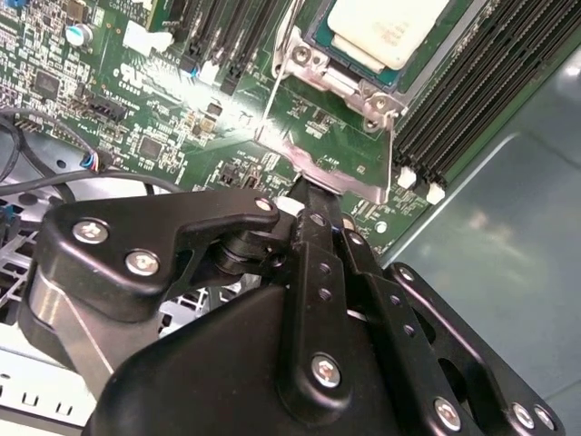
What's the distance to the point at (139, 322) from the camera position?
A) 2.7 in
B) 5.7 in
A)
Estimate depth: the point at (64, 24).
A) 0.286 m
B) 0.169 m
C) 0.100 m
B)
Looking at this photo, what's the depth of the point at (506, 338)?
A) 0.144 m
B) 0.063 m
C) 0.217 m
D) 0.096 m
A)
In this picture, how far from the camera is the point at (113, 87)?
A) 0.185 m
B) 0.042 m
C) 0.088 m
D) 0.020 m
A)
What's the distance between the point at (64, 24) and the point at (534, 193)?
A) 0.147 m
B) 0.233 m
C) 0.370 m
B)
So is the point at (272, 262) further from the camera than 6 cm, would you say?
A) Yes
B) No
A)
